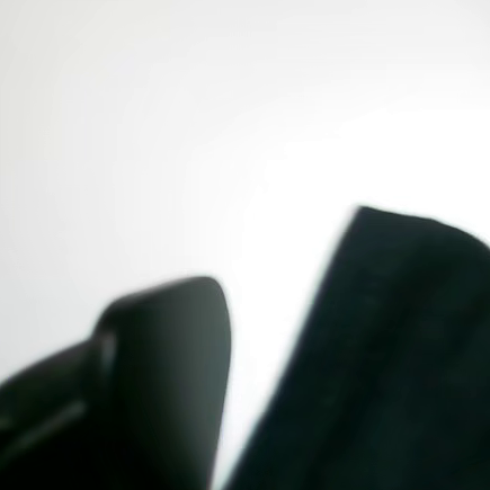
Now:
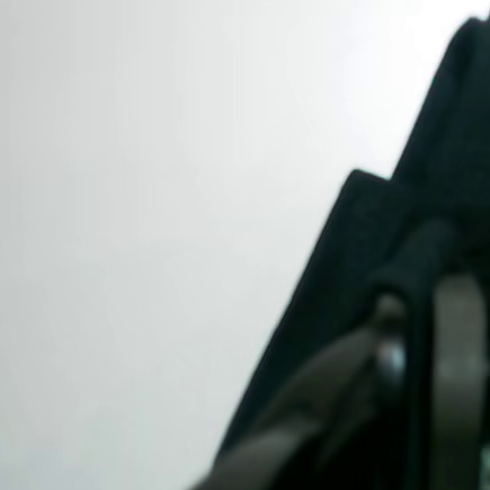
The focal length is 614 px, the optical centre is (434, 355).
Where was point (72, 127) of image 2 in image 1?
out of view
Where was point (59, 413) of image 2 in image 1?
out of view
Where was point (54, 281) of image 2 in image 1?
out of view
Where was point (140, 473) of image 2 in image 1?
out of view
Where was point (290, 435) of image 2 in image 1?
on the gripper
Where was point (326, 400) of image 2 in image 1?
on the gripper
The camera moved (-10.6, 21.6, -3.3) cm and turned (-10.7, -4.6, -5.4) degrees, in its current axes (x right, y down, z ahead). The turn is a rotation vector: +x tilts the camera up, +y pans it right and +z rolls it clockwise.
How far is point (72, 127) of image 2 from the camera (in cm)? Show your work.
Same point in image 1: out of view, so can't triangulate
Estimated depth ≈ 15.0 cm
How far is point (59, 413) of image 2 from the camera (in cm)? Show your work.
Same point in image 1: out of view, so can't triangulate
Estimated depth ≈ 14.9 cm
